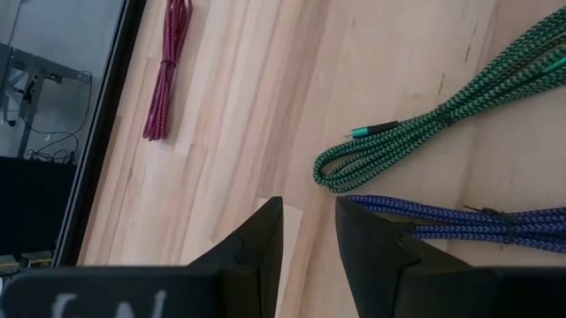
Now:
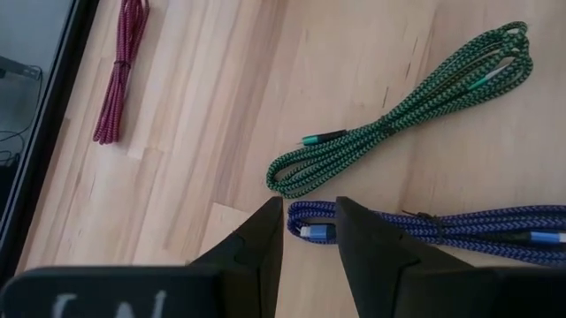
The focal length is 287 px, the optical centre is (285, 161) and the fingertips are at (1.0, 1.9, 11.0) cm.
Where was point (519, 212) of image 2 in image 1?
out of view
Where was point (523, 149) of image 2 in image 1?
out of view
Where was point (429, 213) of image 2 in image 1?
[495, 208]
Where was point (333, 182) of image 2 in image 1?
[385, 175]
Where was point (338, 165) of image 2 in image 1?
[390, 158]
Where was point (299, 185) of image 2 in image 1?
[348, 179]
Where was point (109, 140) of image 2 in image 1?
[157, 137]
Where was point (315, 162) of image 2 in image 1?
[364, 155]
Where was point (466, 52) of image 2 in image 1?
[541, 30]
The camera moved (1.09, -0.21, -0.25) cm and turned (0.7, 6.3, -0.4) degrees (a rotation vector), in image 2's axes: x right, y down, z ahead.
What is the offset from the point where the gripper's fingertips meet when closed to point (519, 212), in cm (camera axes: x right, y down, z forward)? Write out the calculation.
Same point in image 1: out of view, so can't triangulate
Depth by eye ≈ 14.0 cm
Right of the camera ≈ 11.6 cm
Down from the camera ≈ 2.5 cm
Offset = (right, down, depth) - fingertips = (11.6, 2.5, 14.0) - (1.0, 1.9, 11.0) = (10.6, 0.6, 3.0) cm
If I closed now, would that point be between the fingertips? no
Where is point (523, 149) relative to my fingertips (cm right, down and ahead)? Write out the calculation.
Same point in image 1: out of view, so can't triangulate
Depth by eye ≈ 15.2 cm
Right of the camera ≈ 12.8 cm
Down from the camera ≈ -0.6 cm
Offset = (right, down, depth) - fingertips = (12.8, -0.6, 15.2) - (1.0, 1.9, 11.0) = (11.8, -2.5, 4.2) cm
If I closed now, would that point be between the fingertips? no
